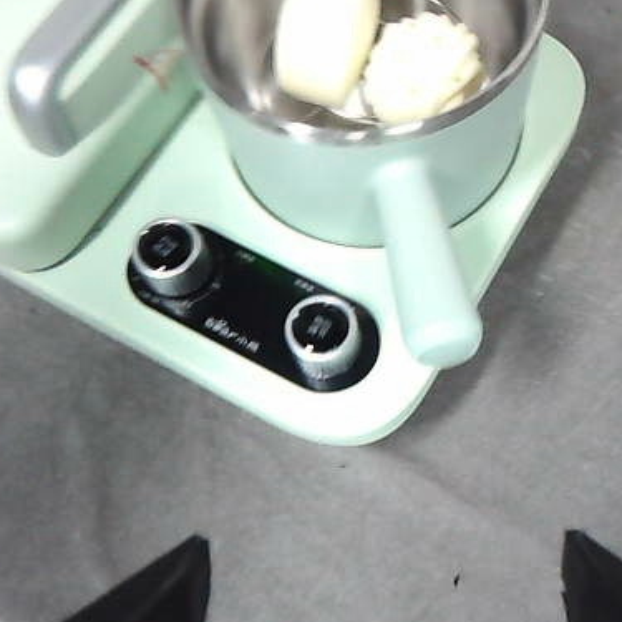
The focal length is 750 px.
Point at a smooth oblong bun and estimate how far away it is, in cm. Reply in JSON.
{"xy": [325, 38], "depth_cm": 32.3}
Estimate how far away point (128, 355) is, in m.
0.413
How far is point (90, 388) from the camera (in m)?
0.407
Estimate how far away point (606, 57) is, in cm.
46.8
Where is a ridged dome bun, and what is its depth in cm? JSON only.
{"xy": [420, 63], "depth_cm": 32.6}
